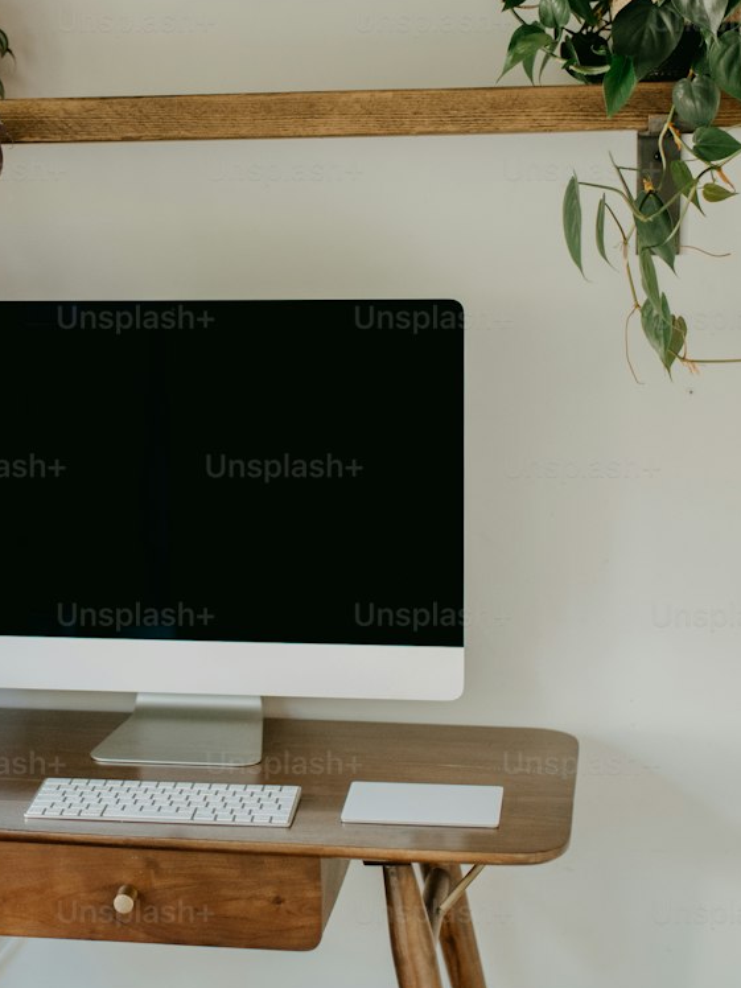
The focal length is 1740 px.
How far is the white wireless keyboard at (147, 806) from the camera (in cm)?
190.4
